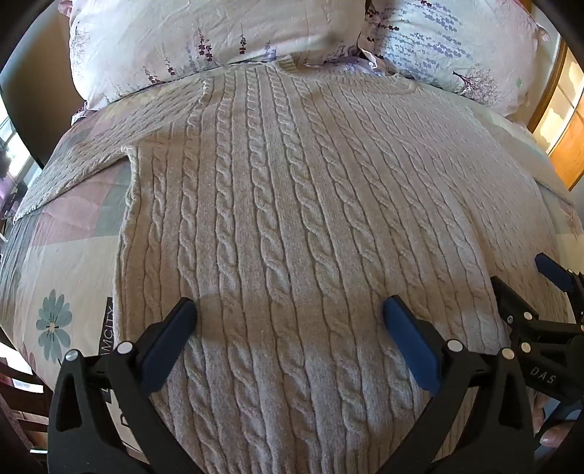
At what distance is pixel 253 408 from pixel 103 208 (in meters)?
0.185

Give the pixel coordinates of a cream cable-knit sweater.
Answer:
(292, 204)

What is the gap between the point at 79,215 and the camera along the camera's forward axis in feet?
0.576

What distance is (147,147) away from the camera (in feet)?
0.615

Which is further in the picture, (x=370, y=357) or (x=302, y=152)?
(x=302, y=152)

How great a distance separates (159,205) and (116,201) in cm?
5.7

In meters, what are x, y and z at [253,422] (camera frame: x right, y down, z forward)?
(-0.016, 0.072, 0.104)

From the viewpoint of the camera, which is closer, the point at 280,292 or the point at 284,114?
the point at 280,292

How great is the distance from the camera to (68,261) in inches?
5.97

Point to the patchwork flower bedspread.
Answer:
(55, 277)

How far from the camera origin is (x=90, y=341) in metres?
0.123

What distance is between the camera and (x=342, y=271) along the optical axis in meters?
0.139

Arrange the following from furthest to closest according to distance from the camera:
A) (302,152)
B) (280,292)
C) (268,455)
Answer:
(302,152)
(280,292)
(268,455)

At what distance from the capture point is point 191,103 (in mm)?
238

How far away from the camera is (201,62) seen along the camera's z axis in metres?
0.311

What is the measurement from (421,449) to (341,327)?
0.261ft

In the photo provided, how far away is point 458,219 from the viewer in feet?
0.518

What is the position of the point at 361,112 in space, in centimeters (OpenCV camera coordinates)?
(6.9, -14.1, 22.9)

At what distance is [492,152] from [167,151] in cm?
32.3
